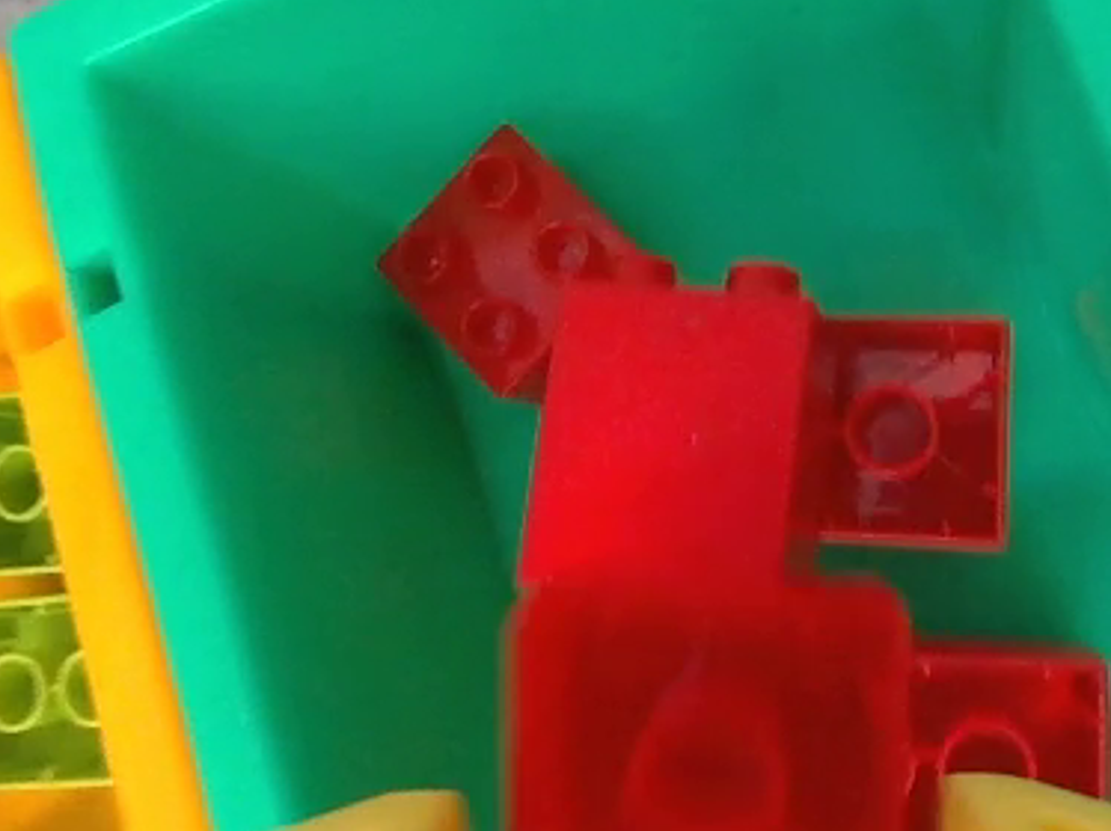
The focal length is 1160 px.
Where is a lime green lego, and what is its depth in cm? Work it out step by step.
Position in the image: (13, 707)
Edges: (8, 603), (18, 784)
Apparent size = sqrt((18 - 8)^2 + (784 - 603)^2) = 181 px
Real size: about 3.0 cm
Distance from the camera = focal length * real size / apparent size = 1160 * 3.0 / 181 = 19.2 cm
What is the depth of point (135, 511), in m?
0.128
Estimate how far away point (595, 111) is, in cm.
17.4
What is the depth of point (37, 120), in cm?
13.5
